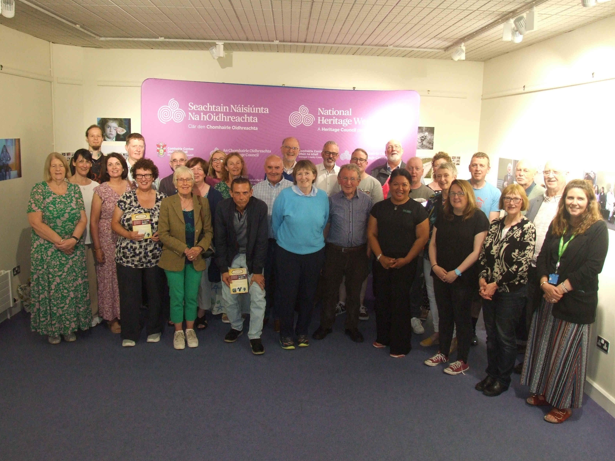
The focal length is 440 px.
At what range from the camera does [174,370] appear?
3582mm

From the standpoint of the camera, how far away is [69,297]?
12.8ft

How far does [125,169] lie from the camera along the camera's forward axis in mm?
4052

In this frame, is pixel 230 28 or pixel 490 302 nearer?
pixel 490 302

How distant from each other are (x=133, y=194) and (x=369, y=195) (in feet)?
7.16

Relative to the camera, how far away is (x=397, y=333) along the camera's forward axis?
3.84 m

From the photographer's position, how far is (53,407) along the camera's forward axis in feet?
9.96

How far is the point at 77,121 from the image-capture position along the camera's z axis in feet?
18.7

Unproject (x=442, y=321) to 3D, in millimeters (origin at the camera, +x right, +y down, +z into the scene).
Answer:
(1139, 767, 3694)

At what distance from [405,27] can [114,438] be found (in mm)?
4353

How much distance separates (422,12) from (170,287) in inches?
132

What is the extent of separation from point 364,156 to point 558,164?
73.8 inches

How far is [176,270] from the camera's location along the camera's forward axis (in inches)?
149

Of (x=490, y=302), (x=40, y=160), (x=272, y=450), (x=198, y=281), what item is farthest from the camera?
(x=40, y=160)

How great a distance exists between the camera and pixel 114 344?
3983mm

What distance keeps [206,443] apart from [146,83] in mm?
4128

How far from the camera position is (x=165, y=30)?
4758 millimetres

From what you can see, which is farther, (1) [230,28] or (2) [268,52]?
(2) [268,52]

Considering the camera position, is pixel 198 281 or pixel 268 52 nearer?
pixel 198 281

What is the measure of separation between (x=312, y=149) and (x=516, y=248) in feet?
10.2

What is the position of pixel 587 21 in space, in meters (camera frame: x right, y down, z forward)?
(2.47, -1.85, 3.85)

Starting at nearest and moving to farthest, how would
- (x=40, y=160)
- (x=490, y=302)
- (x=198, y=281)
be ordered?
(x=490, y=302), (x=198, y=281), (x=40, y=160)

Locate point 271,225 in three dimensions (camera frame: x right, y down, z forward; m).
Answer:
(-0.34, -0.04, 4.08)
